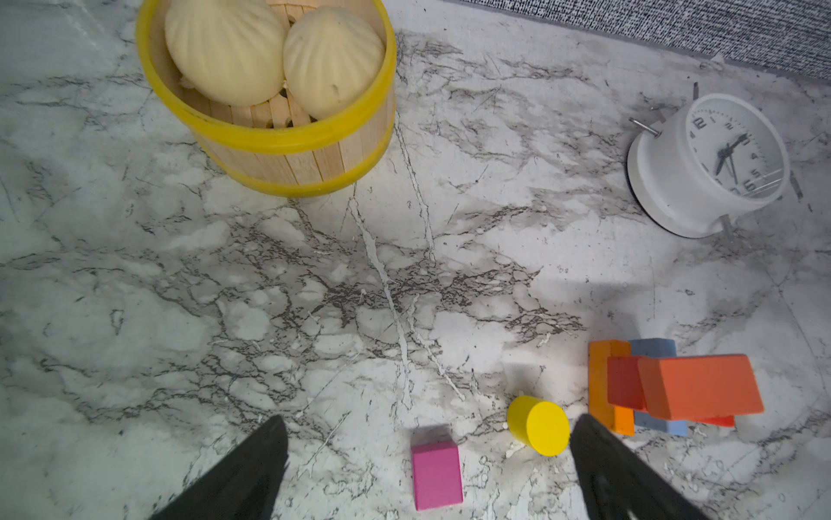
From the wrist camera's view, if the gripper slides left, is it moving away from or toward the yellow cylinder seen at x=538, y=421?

Away from

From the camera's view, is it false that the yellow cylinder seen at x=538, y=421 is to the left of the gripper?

Yes

